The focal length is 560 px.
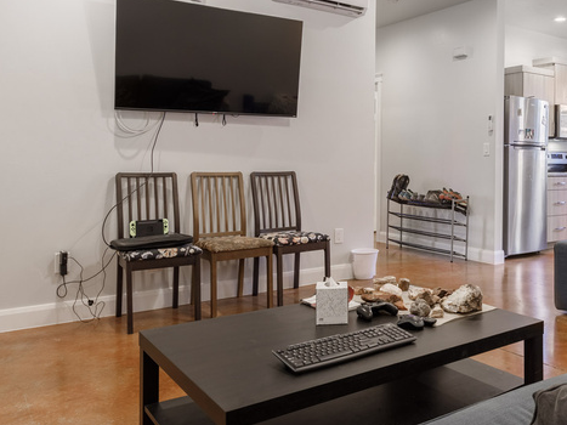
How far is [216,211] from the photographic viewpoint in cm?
431

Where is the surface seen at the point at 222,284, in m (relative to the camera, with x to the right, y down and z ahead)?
(-0.40, 0.52, 4.40)

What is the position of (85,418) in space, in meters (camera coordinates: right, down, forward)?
(-0.76, 0.82, 2.61)

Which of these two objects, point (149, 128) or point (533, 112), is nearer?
point (149, 128)

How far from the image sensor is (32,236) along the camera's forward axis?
3892 mm

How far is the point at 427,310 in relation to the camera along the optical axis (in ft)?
7.04

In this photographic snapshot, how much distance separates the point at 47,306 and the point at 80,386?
1160 mm

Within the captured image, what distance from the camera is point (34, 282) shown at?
12.9 ft

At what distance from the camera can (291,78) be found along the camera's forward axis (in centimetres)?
439

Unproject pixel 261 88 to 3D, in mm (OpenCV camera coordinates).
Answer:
(-140, -960, 4318)

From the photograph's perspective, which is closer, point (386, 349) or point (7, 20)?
point (386, 349)

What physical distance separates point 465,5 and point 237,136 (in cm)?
299

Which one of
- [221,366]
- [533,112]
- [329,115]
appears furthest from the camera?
[533,112]

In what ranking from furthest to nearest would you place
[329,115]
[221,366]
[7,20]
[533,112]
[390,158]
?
[390,158] → [533,112] → [329,115] → [7,20] → [221,366]

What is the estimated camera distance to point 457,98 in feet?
18.6

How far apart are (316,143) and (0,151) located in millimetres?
2144

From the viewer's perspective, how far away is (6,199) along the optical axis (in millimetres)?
3807

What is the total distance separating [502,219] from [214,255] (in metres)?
3.15

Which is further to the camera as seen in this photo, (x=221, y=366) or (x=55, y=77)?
(x=55, y=77)

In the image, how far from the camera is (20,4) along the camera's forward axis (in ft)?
12.1

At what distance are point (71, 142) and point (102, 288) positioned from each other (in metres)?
0.98

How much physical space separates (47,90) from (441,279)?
10.5ft

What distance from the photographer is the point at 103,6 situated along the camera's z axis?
3.89 meters
